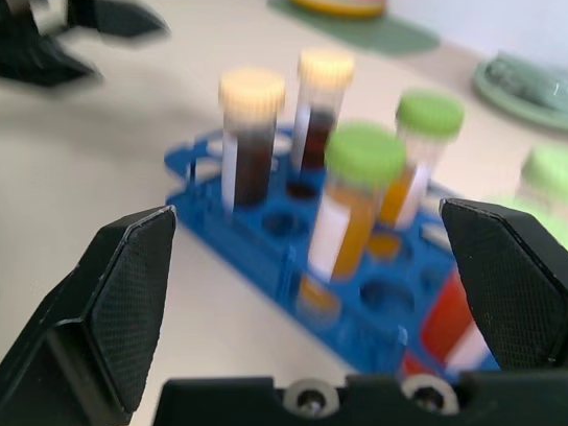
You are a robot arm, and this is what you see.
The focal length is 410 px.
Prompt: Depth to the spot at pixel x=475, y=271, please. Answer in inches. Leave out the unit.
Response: 4

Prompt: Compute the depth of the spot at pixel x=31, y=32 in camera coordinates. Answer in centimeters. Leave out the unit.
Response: 23

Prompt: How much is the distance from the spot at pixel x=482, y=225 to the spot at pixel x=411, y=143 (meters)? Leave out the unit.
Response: 0.15

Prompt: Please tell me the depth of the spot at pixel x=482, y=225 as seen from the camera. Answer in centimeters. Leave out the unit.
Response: 9

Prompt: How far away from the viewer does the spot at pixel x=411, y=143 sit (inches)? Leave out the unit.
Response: 9

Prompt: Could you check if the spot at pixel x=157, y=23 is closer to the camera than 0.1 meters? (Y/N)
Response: N.

